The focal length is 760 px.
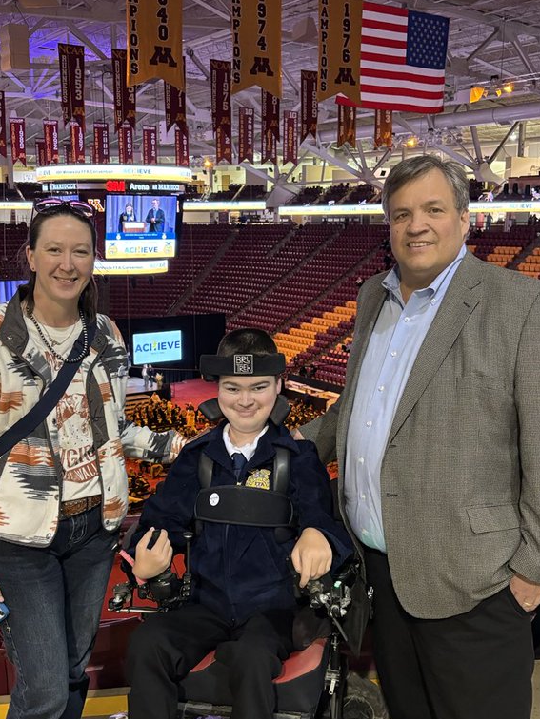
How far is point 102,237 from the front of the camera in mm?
19883

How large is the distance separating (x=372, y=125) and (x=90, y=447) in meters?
29.1

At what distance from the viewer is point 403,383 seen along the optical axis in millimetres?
1981

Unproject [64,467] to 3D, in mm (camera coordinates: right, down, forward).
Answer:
(-595, 313, 2158)

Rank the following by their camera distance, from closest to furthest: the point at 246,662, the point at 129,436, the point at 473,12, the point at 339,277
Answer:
the point at 246,662, the point at 129,436, the point at 473,12, the point at 339,277

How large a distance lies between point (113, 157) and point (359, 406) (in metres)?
43.3

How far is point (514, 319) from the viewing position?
185 cm

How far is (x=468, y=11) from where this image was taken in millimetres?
16683

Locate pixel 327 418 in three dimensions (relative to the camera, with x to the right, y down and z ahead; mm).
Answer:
(188, 199, 2512)

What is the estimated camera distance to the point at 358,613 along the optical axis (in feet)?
7.30

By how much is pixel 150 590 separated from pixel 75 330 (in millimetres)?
794

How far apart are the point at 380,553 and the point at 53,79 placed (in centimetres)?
2323

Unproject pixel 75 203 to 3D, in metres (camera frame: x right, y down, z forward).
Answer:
(-0.58, -0.47, 2.25)

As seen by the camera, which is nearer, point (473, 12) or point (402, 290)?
point (402, 290)

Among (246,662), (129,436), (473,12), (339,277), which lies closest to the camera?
(246,662)

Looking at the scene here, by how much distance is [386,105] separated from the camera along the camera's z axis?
35.2ft

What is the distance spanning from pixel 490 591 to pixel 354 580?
1.37ft

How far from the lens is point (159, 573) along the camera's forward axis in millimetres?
2077

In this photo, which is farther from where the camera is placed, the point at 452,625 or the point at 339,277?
the point at 339,277

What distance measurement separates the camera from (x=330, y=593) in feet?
6.56

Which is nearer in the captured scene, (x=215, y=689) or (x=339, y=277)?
(x=215, y=689)

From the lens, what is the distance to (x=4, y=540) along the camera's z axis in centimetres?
210

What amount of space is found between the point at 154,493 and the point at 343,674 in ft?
2.66
